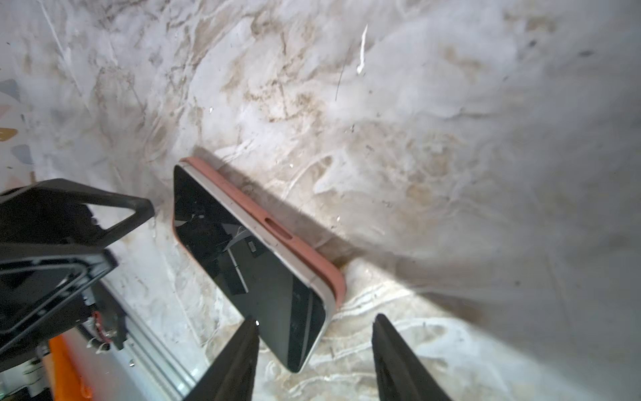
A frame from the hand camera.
Q: i need the depth for the spot at pixel (257, 306)
Tell me briefly.
A: Close to 14.6 centimeters.
Q: The spot at pixel (344, 124) from the spot at pixel (386, 250), distance? Tell me briefly.
A: I'd say 6.2 centimeters.
Q: Checking: how far is the spot at pixel (257, 306) from the spot at pixel (135, 18)? Tell me briefly.
A: Straight line: 23.4 centimeters.
Q: what depth is the spot at pixel (344, 124) at
Tell me briefly.
A: The spot at pixel (344, 124) sits about 11.2 centimeters away.
Q: What's farther from the viewpoint: the spot at pixel (135, 18) or the spot at pixel (311, 306)? Tell me briefly.
A: Probably the spot at pixel (135, 18).
